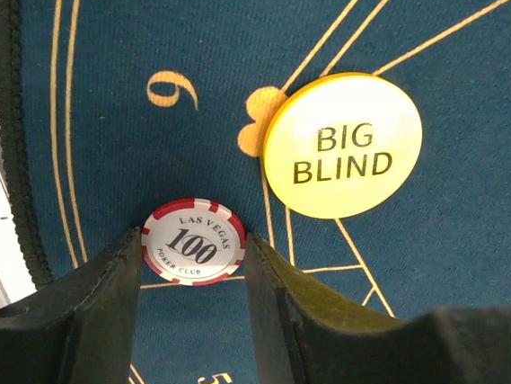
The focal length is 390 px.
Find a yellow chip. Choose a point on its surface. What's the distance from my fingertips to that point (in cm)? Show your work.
Where the fingertips would meet: pixel (192, 238), depth ≈ 14.9 cm
Yellow chip: pixel (344, 130), depth ≈ 12.1 cm
Ahead = object depth − fingertip depth = 12.1 − 14.9 = -2.8 cm
Right of the fingertips ≈ 4.8 cm
Down from the fingertips ≈ -3.7 cm
Straight-line distance = √(ahead² + right² + down²) = √((-2.8)² + 4.8² + (-3.7)²) = 6.7 cm
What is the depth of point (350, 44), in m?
0.112
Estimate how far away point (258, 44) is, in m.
0.112
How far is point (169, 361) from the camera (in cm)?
18.7
